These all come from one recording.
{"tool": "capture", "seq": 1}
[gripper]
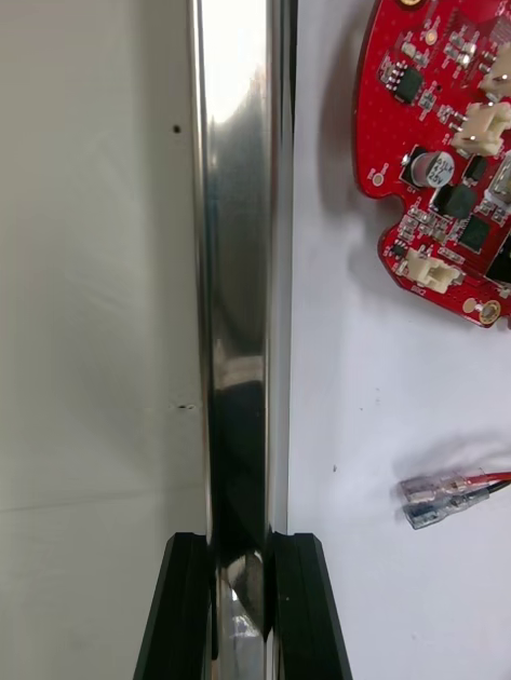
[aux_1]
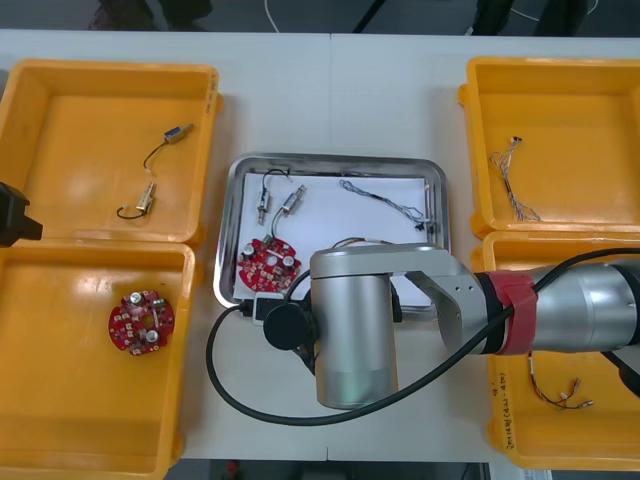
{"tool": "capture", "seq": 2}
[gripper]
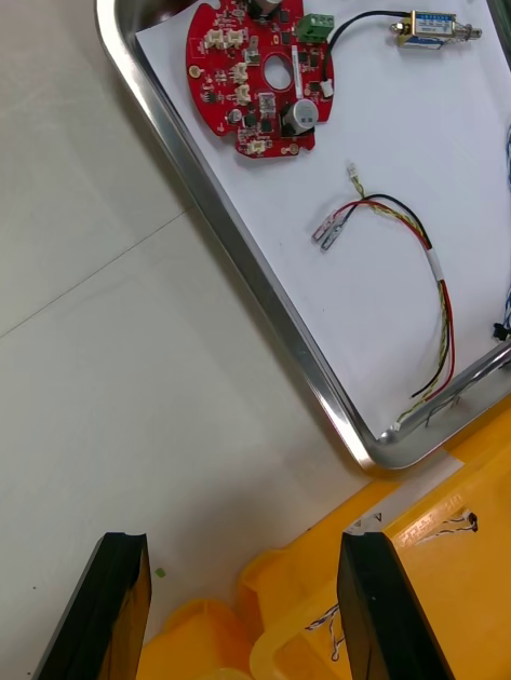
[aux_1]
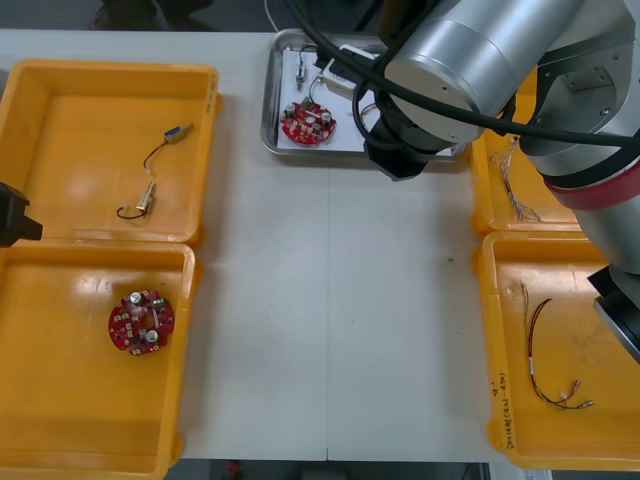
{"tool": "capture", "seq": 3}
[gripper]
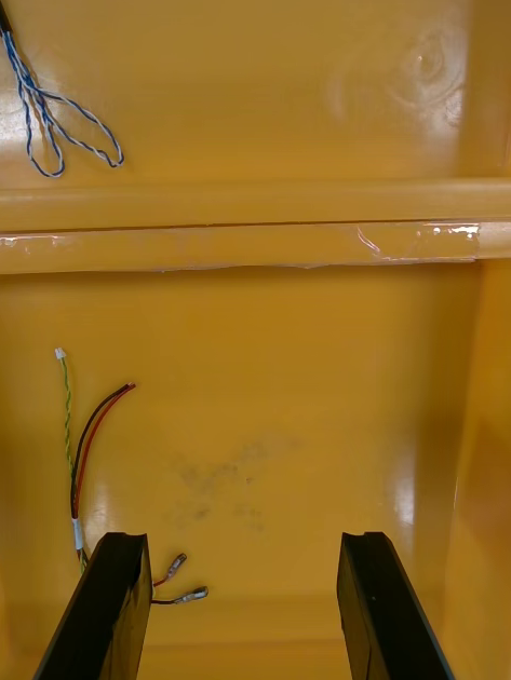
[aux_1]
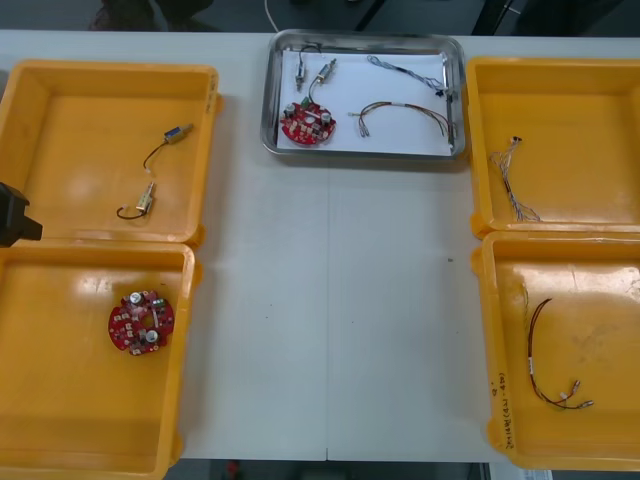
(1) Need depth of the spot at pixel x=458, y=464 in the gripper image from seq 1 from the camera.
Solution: 12.8 cm
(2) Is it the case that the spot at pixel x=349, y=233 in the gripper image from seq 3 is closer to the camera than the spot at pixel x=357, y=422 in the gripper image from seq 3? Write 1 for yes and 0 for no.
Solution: 1
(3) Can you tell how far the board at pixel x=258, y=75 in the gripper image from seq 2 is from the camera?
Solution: 23.7 cm
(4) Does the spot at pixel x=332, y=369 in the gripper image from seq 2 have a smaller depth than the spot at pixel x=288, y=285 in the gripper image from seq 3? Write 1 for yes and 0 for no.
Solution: 0
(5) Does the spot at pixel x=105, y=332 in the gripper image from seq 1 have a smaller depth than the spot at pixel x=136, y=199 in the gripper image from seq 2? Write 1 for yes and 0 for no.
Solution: 1
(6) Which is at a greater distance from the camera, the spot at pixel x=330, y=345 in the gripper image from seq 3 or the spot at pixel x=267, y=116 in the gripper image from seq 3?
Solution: the spot at pixel x=330, y=345 in the gripper image from seq 3
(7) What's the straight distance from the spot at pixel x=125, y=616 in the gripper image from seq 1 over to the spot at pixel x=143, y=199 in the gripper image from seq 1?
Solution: 12.2 cm
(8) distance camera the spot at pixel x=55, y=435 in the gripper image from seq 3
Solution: 25.1 cm
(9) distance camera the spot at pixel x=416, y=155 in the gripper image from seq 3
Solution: 21.9 cm
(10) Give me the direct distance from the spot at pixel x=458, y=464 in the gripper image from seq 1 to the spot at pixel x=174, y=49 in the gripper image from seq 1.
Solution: 13.0 cm
